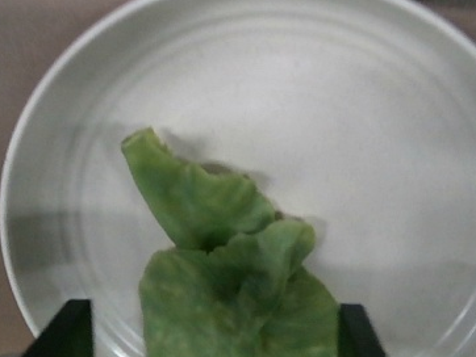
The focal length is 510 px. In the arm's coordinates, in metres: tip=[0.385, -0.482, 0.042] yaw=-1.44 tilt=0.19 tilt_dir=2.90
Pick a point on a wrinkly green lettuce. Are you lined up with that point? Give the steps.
Wrinkly green lettuce: at (232, 322)
Where the gripper would land: (223, 296)
Offset right in the picture ≈ 0.003 m
Offset up in the picture ≈ -0.009 m
Picture right, in the arm's axes = (cos(yaw), sin(yaw)) = (cos(-1.44), sin(-1.44)) = (0.130, -0.991)
Picture up, in the arm's axes = (-sin(yaw), cos(yaw)) = (0.991, 0.130)
Move = offset right × picture right + offset up × picture up = 0.003 × (0.130, -0.991) + (-0.009) × (0.991, 0.130) = (-0.009, -0.004) m
New position = tip + move = (0.385, -0.482) + (-0.009, -0.004) = (0.376, -0.486) m
Length of the move = √((-0.009)² + (-0.004)²) = 0.010 m
Lined up (within 0.02 m)? 0.010 < 0.02, so yes
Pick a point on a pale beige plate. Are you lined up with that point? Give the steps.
Pale beige plate: at (388, 125)
Where the gripper would land: (223, 296)
Offset right in the picture ≈ 0.058 m
Offset up in the picture ≈ 0.060 m
Picture right, in the arm's axes = (cos(yaw), sin(yaw)) = (cos(-1.44), sin(-1.44)) = (0.130, -0.991)
Picture up, in the arm's axes = (-sin(yaw), cos(yaw)) = (0.991, 0.130)
Move = offset right × picture right + offset up × picture up = 0.058 × (0.130, -0.991) + 0.060 × (0.991, 0.130) = (0.067, -0.050) m
New position = tip + move = (0.385, -0.482) + (0.067, -0.050) = (0.452, -0.532) m
Length of the move = √(0.067² + (-0.050)²) = 0.084 m
Lined up (within 0.02 m)? 0.084 ≥ 0.02, so no
